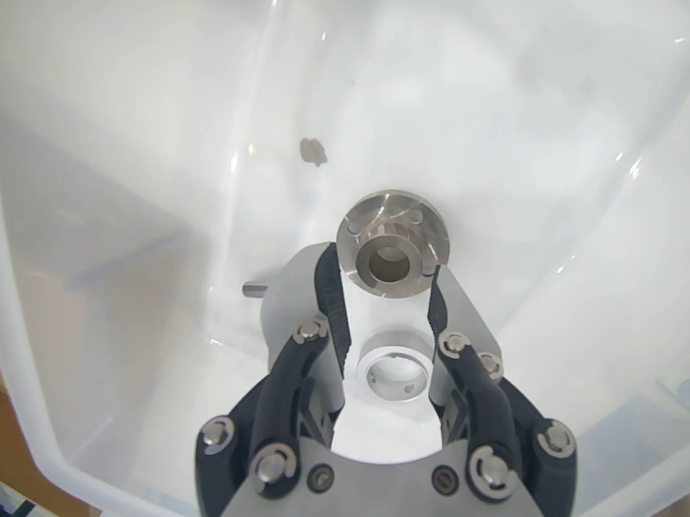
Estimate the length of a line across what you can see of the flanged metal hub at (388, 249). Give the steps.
Real size: about 5.2 cm
Edges: (362, 288), (423, 199)
Apparent size = sqrt((423 - 362)^2 + (288 - 199)^2) = 108 px
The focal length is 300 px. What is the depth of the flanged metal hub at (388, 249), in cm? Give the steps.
Distance from the camera = focal length * real size / apparent size = 300 * 5.2 / 108 = 14.4 cm
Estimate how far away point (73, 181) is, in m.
0.148
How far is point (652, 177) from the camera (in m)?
0.124
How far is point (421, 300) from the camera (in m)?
0.169
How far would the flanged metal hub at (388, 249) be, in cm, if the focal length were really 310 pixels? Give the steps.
Distance from the camera = focal length * real size / apparent size = 310 * 5.2 / 108 = 14.9 cm
